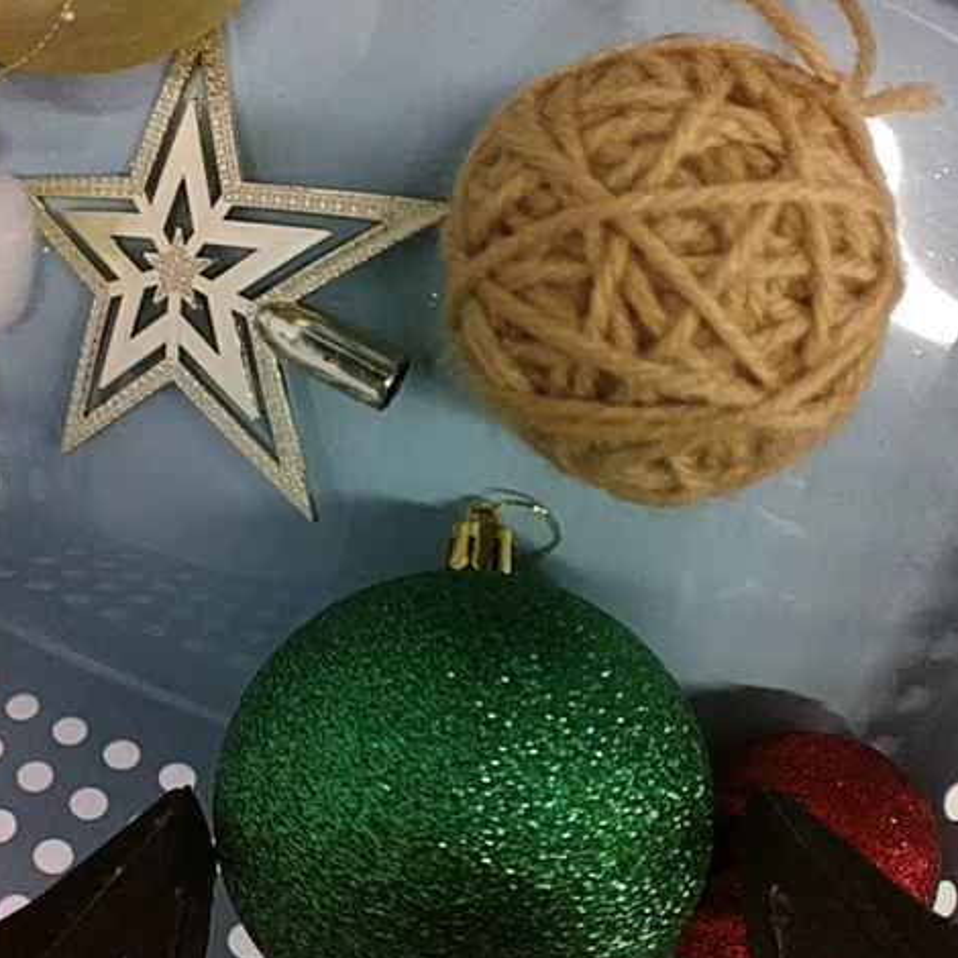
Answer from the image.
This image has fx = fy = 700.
(1) Suppose a detector swapped the horizontal pixel positions of the green glitter ball @ [463, 779] and the gold ball @ [109, 35], with x growing rightward. Would the x-value it gives the gold ball @ [109, 35] be too large or too small? Format: JSON
Solution: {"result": "too large"}
(2) If this image were spun half a turn, would the gripper appear right of the gold star @ [182, 245]? Format: JSON
Solution: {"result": "no"}
(3) If this photo were cropped to just its right half, would most of the basket @ [938, 586] survive the crop? Format: JSON
Solution: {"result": "yes"}
(4) If the green glitter ball @ [463, 779] were shoved straight away from the gold ball @ [109, 35], which way would it slide in the camera's view, right or left? Format: JSON
Solution: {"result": "right"}
(5) Should the camera pan left to bring the gold star @ [182, 245] to the centre of the shot? Format: JSON
Solution: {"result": "yes"}
